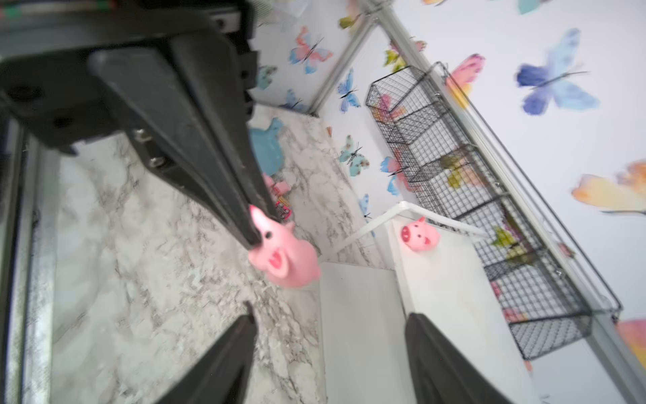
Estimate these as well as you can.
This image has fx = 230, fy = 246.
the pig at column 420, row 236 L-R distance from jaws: 11 cm right
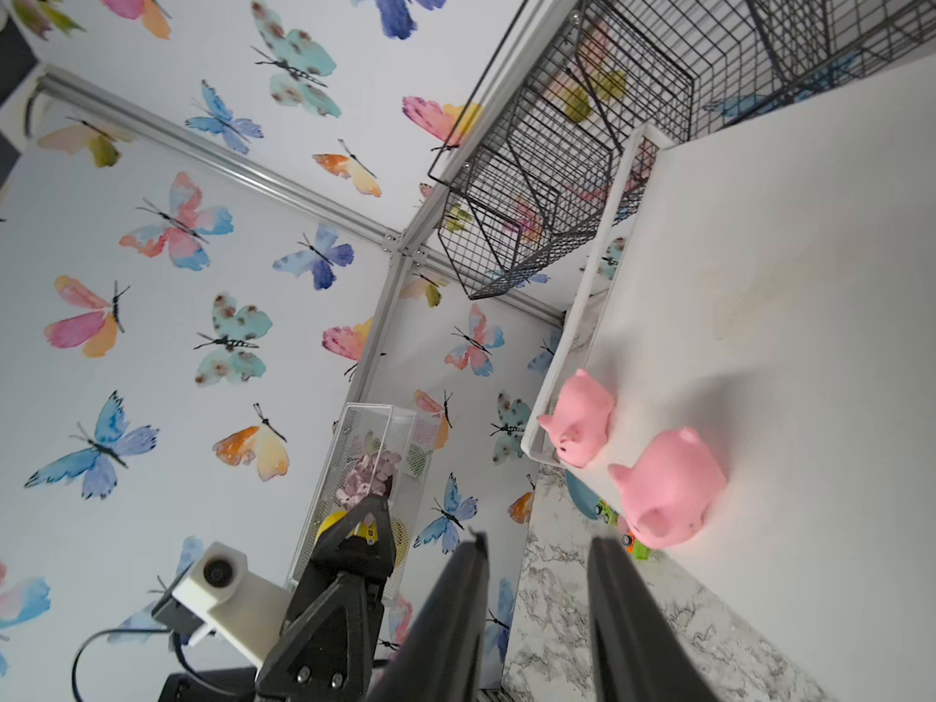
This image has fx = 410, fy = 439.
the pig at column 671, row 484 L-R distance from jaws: 5 cm right
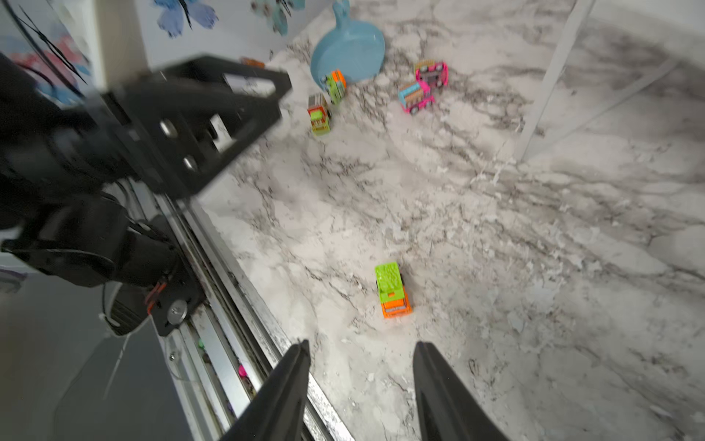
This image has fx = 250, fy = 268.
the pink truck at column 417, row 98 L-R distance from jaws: 9 cm right
